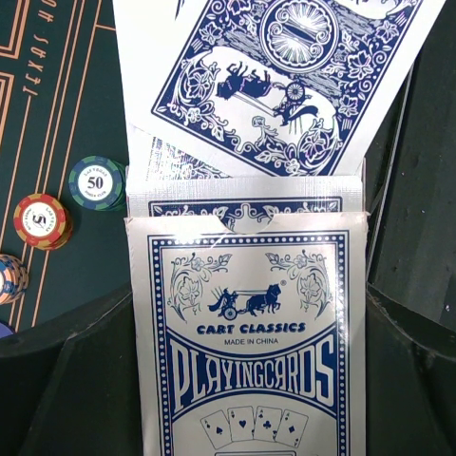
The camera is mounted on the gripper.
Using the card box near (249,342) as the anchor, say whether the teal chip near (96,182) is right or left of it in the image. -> left
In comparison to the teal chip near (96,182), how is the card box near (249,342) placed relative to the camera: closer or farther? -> closer
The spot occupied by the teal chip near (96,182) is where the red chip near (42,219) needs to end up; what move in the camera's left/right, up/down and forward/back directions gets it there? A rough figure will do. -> 5 centimetres right; 3 centimetres up; 1 centimetre back
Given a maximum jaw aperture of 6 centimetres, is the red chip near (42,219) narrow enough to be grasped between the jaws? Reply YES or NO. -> YES
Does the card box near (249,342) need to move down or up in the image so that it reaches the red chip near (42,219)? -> up
